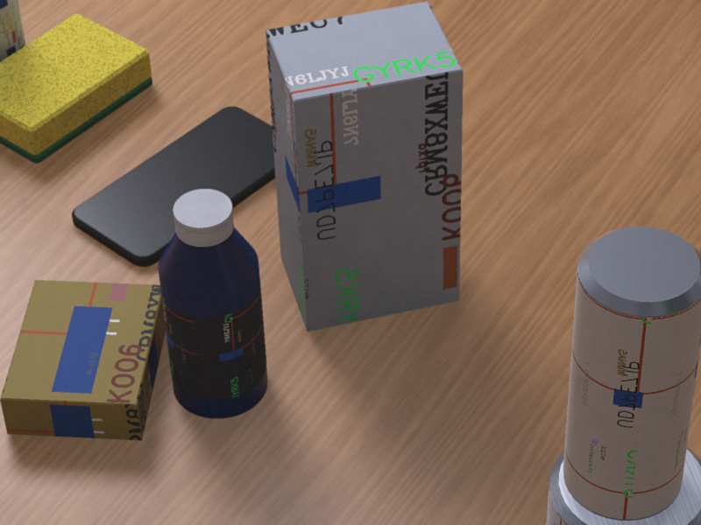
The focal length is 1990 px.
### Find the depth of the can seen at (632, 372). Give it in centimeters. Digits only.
81.1

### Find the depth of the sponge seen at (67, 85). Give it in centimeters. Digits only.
125.3

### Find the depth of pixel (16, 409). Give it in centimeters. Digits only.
106.0

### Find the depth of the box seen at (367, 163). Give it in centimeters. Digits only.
105.4

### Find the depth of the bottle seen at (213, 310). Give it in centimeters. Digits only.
102.4

